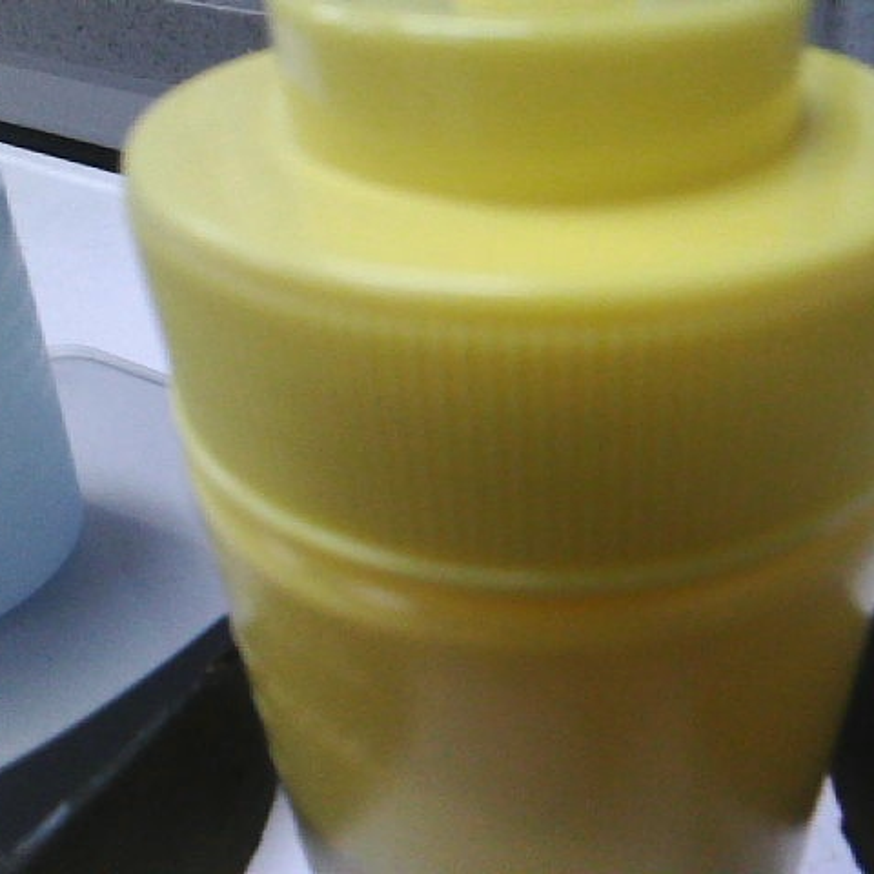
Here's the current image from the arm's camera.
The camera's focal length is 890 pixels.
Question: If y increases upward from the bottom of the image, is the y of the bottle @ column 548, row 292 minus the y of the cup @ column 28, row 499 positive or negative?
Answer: Positive.

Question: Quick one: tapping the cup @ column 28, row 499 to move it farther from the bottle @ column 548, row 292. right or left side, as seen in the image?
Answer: Right.

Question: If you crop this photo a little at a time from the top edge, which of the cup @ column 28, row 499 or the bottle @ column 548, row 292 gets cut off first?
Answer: The bottle.

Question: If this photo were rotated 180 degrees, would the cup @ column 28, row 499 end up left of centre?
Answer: No.

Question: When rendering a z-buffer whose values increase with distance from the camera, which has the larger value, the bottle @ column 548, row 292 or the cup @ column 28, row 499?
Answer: The cup.

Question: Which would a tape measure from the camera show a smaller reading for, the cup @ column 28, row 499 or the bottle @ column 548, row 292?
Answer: The bottle.

